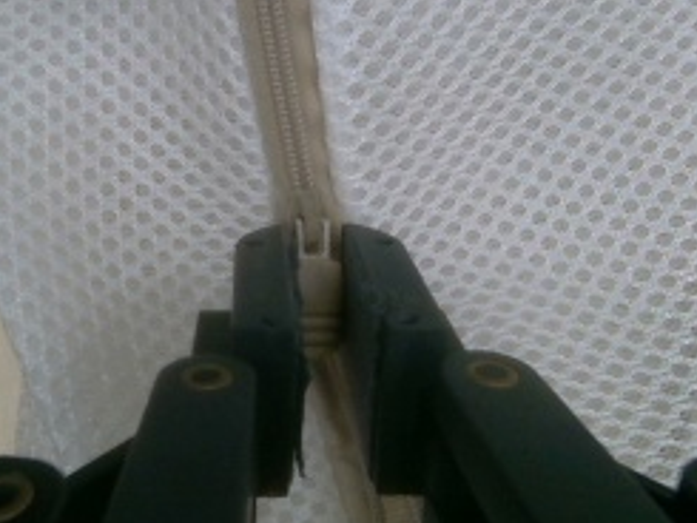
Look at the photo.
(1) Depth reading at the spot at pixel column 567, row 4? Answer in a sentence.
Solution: I'd estimate 5.4in.
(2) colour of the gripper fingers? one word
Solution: Black
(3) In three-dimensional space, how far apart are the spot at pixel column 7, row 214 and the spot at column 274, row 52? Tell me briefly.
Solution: About 2.5in apart.
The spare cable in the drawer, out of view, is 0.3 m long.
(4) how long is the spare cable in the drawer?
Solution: The spare cable is 0.3 m long.
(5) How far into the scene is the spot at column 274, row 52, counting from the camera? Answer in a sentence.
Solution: I'd estimate 4.1in.
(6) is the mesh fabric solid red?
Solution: No, the mesh fabric is white.
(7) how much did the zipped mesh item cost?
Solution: Can't tell from the photo.
